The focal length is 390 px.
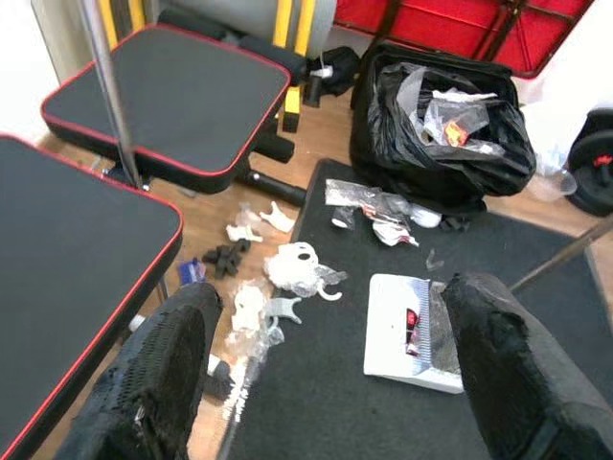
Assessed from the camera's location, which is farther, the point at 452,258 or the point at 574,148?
the point at 574,148

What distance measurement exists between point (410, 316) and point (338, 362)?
209 millimetres

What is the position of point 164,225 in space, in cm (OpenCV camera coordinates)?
(-15.4, -0.4, 41.2)

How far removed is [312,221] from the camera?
3.512ft

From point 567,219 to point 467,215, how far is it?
17.35 inches

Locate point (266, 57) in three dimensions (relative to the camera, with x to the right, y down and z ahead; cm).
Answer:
(-7.4, -30.0, 67.7)

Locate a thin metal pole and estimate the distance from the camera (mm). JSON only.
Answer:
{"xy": [105, 88], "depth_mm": 415}

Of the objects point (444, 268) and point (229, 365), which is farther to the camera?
point (444, 268)

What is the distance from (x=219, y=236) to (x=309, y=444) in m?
0.517

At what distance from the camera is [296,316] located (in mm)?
883

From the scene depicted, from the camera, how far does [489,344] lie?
0.079 m

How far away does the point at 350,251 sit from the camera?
1030mm

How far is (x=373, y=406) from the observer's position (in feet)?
2.627

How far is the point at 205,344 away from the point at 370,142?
0.993m

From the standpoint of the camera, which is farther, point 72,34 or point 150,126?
point 72,34

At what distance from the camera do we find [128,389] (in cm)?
6.4

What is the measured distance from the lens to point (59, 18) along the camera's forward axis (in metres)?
1.073

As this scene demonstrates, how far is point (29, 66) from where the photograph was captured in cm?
92.2
